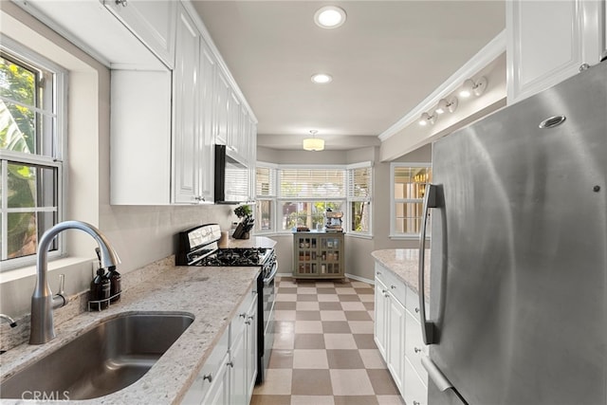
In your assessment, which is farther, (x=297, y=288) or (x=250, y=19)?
(x=297, y=288)

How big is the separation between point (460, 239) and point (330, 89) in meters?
2.40

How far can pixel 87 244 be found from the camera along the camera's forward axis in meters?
1.42

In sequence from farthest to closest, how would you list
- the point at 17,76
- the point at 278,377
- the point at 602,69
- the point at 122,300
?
the point at 278,377, the point at 122,300, the point at 17,76, the point at 602,69

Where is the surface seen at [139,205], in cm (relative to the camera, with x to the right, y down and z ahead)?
(-92, 2, 169)

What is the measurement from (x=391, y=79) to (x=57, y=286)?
2795 millimetres

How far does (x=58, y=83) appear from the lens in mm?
1372

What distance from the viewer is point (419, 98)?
129 inches

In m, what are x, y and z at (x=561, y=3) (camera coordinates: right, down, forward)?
(0.89, -0.69, 1.04)

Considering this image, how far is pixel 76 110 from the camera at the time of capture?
1421mm

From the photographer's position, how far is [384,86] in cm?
295

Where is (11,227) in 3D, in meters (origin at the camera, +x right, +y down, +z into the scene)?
(-1.13, 0.10, 1.16)

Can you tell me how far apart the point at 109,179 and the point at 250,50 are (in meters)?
1.40

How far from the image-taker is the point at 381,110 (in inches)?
146

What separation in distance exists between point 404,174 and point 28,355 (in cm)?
525

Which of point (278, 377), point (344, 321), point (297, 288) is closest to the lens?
point (278, 377)

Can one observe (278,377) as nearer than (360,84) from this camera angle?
Yes

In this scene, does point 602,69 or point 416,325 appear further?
point 416,325

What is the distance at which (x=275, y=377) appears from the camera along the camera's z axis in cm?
241

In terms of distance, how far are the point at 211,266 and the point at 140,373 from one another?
108cm

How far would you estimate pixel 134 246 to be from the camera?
1.76 m

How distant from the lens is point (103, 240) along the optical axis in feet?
3.31

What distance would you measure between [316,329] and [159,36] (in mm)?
3034
